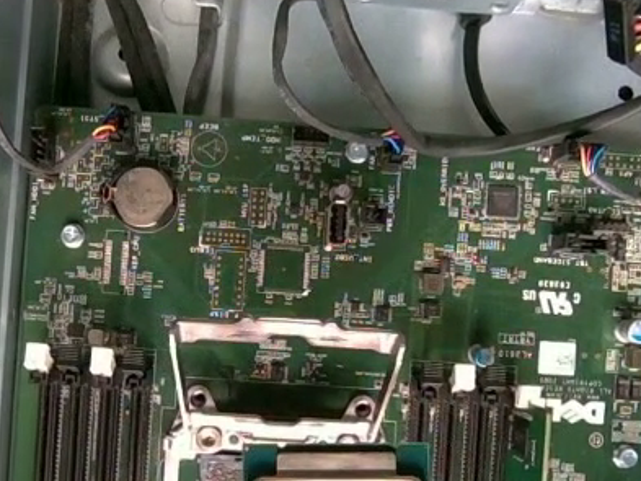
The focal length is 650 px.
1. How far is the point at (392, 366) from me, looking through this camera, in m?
0.218
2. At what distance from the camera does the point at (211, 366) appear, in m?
0.215
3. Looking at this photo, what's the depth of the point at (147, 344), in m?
0.215
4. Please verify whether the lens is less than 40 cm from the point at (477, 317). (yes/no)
yes
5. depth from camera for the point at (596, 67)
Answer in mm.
250
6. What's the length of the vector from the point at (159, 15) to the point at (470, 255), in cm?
14.4
